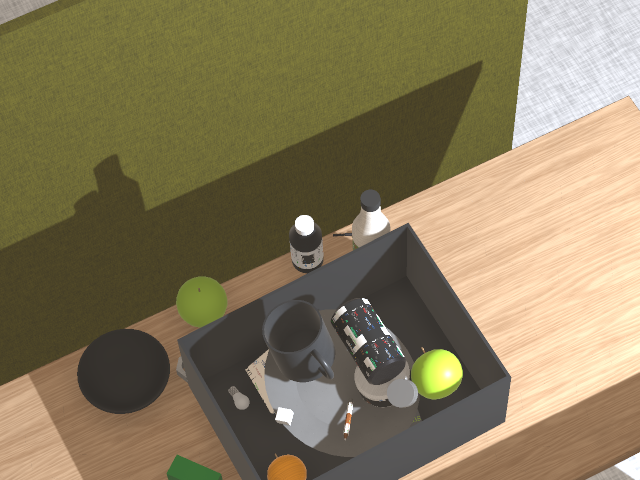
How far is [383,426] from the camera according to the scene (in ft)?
8.91

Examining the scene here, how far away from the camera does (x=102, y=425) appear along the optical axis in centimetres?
280.8

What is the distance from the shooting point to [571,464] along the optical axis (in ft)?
9.02

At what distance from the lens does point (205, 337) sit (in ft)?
8.91

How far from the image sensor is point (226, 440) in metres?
2.70

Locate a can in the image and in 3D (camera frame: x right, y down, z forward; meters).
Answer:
(368,341), at (0.072, 0.150, 2.661)

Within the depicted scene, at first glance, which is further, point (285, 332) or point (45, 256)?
point (45, 256)

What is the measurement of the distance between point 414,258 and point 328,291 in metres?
0.14

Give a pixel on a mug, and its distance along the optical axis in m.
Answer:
(299, 341), 2.725 m

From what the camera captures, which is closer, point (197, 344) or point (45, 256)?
point (197, 344)

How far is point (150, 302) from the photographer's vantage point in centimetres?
361.1

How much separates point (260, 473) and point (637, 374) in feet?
2.00

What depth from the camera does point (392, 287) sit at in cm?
290.1

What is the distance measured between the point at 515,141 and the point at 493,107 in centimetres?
31.5

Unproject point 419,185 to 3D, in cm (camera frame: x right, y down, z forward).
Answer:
(20.8, -11.4, 375.0)

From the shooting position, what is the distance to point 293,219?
361.1 cm

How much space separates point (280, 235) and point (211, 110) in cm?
55.4

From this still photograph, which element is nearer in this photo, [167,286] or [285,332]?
[285,332]

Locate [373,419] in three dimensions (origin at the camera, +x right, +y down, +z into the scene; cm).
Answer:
(8.1, 27.2, 272.3)
